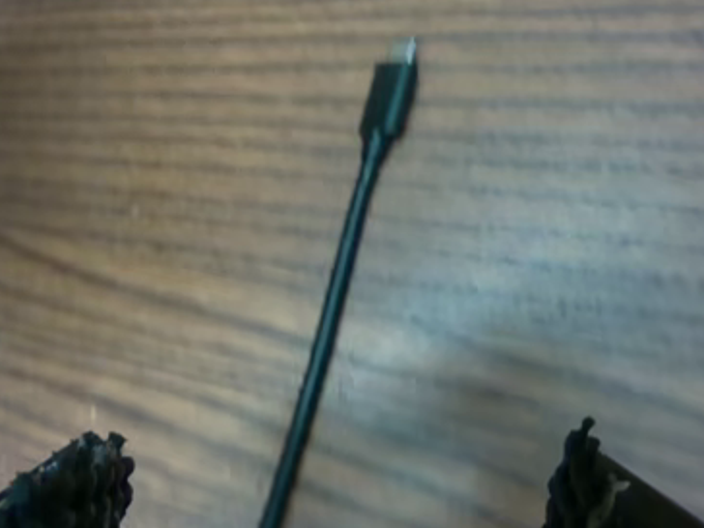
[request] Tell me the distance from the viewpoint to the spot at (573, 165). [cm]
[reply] Approximately 15.4 cm
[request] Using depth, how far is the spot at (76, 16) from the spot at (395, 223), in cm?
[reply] Approximately 12.5 cm
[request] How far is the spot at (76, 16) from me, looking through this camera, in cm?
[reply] Approximately 19.6 cm
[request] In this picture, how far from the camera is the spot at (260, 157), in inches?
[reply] Approximately 6.8 in
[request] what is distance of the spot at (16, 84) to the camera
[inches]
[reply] Approximately 7.7 in
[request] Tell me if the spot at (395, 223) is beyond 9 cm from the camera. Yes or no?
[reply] Yes
